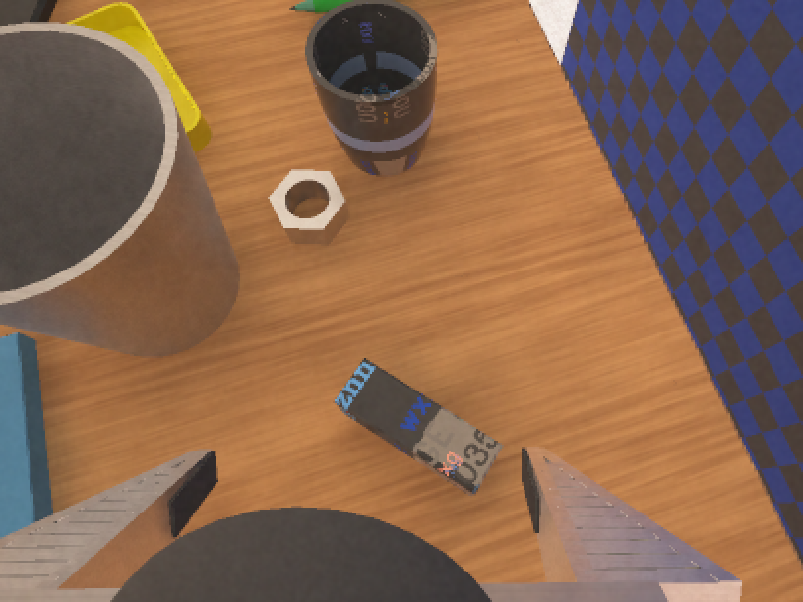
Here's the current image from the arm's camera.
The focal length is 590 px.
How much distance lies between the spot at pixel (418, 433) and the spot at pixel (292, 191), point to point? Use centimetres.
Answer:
11.0 cm.
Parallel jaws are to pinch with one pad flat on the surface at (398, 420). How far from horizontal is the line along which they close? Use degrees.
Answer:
90 deg.
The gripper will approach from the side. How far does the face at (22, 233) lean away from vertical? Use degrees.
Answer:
8 deg.
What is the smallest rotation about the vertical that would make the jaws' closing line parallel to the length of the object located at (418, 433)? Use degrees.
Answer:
32 deg.
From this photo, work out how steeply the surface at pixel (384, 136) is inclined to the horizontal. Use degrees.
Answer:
86 deg.
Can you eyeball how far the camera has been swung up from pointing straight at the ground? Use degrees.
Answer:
20 deg.
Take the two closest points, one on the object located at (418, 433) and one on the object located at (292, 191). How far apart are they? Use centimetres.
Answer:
5.7 cm.
